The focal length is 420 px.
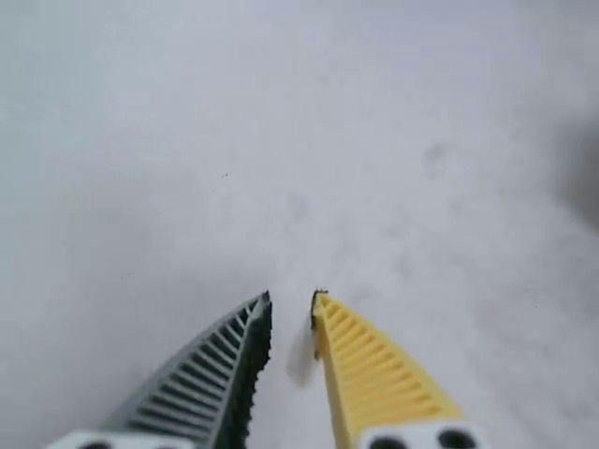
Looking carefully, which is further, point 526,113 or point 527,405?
point 526,113

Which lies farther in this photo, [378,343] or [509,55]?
[509,55]

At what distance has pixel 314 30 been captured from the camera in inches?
10.62

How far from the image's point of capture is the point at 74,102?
251 millimetres

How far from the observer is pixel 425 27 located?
26.5 centimetres

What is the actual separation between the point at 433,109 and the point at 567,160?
0.070 m

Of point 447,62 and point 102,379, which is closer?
point 102,379

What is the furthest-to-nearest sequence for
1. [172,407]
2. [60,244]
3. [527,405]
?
1. [60,244]
2. [527,405]
3. [172,407]

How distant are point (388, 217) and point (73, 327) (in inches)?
5.87

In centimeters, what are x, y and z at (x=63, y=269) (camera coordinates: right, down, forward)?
(-11.0, 2.0, 19.8)

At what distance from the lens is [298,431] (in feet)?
0.519

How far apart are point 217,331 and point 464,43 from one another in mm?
234

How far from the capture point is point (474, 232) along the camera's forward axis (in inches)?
7.62

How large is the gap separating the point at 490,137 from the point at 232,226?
14.0 cm

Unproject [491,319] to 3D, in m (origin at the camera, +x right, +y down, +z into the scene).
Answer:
(0.078, 0.038, 0.174)

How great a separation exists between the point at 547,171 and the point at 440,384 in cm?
11.9

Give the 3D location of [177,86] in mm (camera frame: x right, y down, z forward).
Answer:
(-73, -83, 252)

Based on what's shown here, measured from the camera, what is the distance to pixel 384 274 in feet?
0.610

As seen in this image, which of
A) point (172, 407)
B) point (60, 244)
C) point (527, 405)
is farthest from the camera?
point (60, 244)

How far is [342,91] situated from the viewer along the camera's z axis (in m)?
0.242

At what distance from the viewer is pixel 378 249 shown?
0.192m

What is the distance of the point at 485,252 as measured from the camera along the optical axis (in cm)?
18.9

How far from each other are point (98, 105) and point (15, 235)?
0.290 ft
